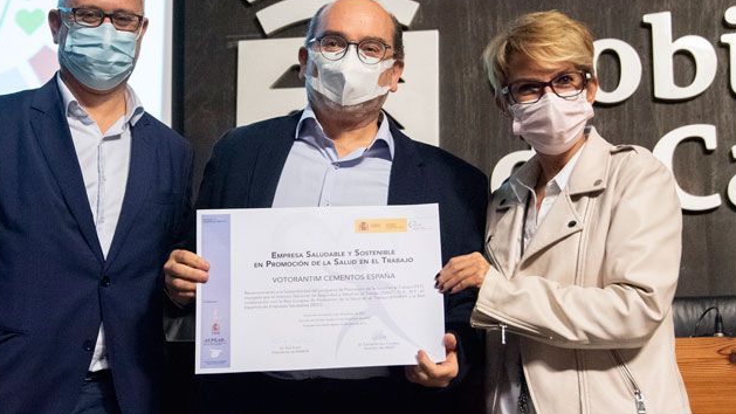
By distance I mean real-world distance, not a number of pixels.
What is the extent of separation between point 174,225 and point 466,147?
1.76 m

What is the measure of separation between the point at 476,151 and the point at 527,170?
1599 millimetres

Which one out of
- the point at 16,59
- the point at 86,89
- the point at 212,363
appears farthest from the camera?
the point at 16,59

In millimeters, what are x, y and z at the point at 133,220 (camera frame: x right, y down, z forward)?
(-383, 21, 1487)

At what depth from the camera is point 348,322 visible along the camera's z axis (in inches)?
54.1

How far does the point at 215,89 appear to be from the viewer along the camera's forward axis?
10.6ft

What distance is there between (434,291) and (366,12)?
515 millimetres

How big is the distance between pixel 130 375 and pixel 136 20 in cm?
61

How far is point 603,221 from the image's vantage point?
4.75 ft

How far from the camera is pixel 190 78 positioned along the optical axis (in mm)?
3241

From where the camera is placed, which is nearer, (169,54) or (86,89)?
(86,89)

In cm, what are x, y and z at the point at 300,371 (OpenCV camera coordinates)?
(-11, 26, 145)

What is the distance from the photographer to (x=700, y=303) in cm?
255

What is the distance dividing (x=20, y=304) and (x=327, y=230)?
1.62 ft

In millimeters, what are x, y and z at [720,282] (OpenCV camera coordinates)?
(1119, 248, 3119)

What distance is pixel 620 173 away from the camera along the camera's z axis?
1478 mm

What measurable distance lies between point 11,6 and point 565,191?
1.99m

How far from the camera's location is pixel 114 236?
1.47 meters

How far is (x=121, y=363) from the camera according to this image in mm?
1418

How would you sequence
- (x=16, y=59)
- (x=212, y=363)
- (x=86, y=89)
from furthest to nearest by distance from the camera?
1. (x=16, y=59)
2. (x=86, y=89)
3. (x=212, y=363)

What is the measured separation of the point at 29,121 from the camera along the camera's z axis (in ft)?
4.91

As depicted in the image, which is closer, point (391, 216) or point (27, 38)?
point (391, 216)
